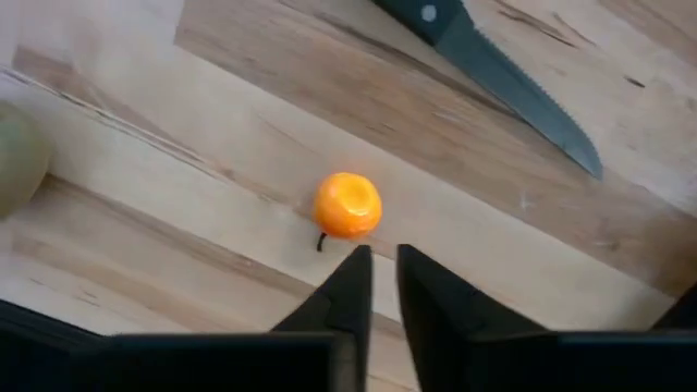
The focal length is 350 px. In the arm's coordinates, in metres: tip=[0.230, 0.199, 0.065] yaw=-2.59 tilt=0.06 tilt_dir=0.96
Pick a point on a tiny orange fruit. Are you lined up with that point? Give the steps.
Tiny orange fruit: pixel (349, 205)
Going straight down, the gripper lands at: (385, 177)
Gap right in the image ~ -0.017 m
Gap up in the image ~ -0.004 m
Image right, in the arm's axes = (cos(yaw), sin(yaw)) = (cos(-2.59), sin(-2.59)) = (-0.852, -0.524)
Image up, in the arm's axes = (-sin(yaw), cos(yaw)) = (0.524, -0.852)
Move = gap right * image right + gap up * image up = -0.017 * (-0.852, -0.524) + (-0.004) * (0.524, -0.852) = (0.012, 0.012) m
Goal = tip + move = (0.230, 0.199) + (0.012, 0.012) = (0.242, 0.211) m
Distance to move = sqrt(0.012**2 + 0.012**2) = 0.017 m
Lined up (within 0.02 m)? 0.017 < 0.02, so yes
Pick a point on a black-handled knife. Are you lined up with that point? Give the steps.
Black-handled knife: pixel (491, 65)
Going straight down, the gripper lands at: (385, 177)
Gap right in the image ~ 0.044 m
Gap up in the image ~ 0.054 m
Image right, in the arm's axes = (cos(yaw), sin(yaw)) = (cos(-2.59), sin(-2.59)) = (-0.852, -0.524)
Image up, in the arm's axes = (-sin(yaw), cos(yaw)) = (0.524, -0.852)
Move = gap right * image right + gap up * image up = 0.044 * (-0.852, -0.524) + 0.054 * (0.524, -0.852) = (-0.009, -0.069) m
Goal = tip + move = (0.230, 0.199) + (-0.009, -0.069) = (0.221, 0.130) m
Distance to move = sqrt((-0.009)**2 + (-0.069)**2) = 0.070 m
Lined up (within 0.02 m)? 0.070 >= 0.02, so no
